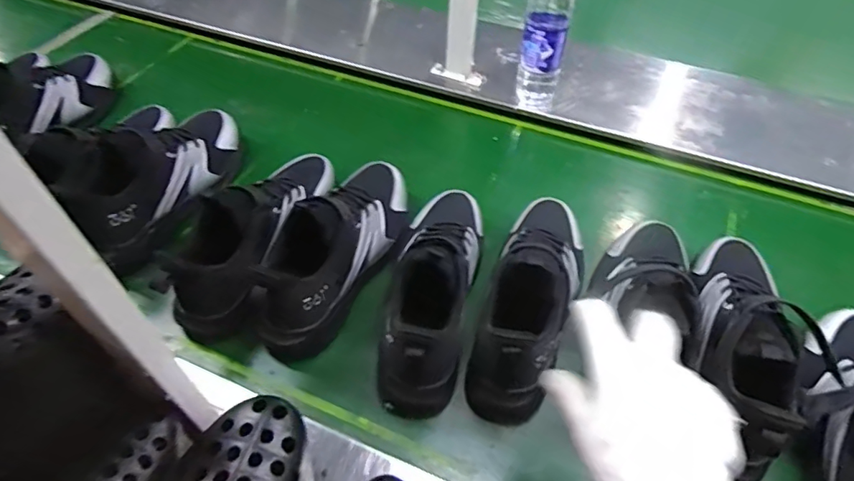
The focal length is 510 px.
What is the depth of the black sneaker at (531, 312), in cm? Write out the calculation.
Edges: (563, 201), (489, 422)
Real size parallel to the image plane ≈ 25.0 cm
Apparent size = √((563 − 489)² + (422 − 201)²) = 233 px
Depth = focal length × real size ÷ apparent size = 510 × 25.0 ÷ 233 = 54.7 cm
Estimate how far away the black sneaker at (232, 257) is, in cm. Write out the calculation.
Edges: (312, 153), (193, 340)
Real size parallel to the image plane ≈ 26.5 cm
Apparent size = √((312 − 193)² + (340 − 153)²) = 222 px
Depth = focal length × real size ÷ apparent size = 510 × 26.5 ÷ 222 = 60.9 cm
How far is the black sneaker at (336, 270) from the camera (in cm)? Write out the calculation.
Edges: (393, 165), (268, 350)
Real size parallel to the image plane ≈ 26.6 cm
Apparent size = √((393 − 268)² + (350 − 165)²) = 223 px
Depth = focal length × real size ÷ apparent size = 510 × 26.6 ÷ 223 = 60.8 cm
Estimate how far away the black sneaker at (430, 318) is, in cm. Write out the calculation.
Edges: (451, 189), (407, 418)
Real size parallel to the image plane ≈ 25.9 cm
Apparent size = √((451 − 407)² + (418 − 189)²) = 233 px
Depth = focal length × real size ÷ apparent size = 510 × 25.9 ÷ 233 = 56.7 cm
